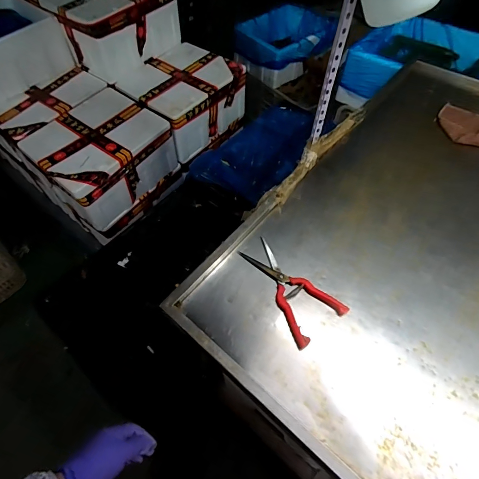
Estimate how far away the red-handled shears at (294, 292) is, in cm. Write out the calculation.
Opposite edges: (238, 252), (309, 338)
Real size across the view: about 21.4 cm
Apparent size = sqrt((309 - 238)^2 + (338 - 252)^2) = 112 px
Focal length: about 340 px
Depth = focal length * real size / apparent size = 340 * 21.4 / 112 = 65.0 cm
